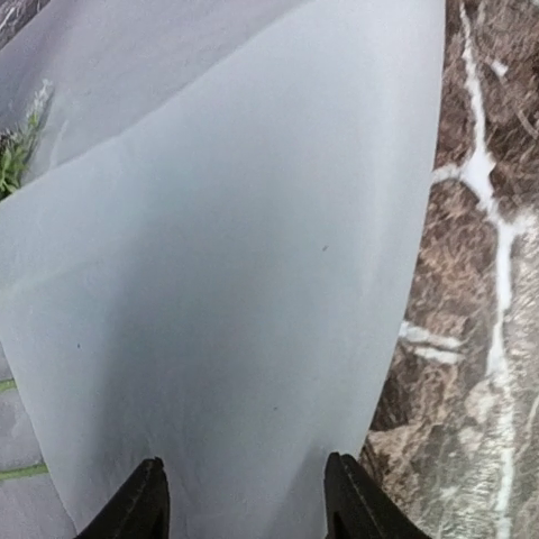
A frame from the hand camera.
the paper at column 201, row 277 from gripper fingertips (cm): 8.0
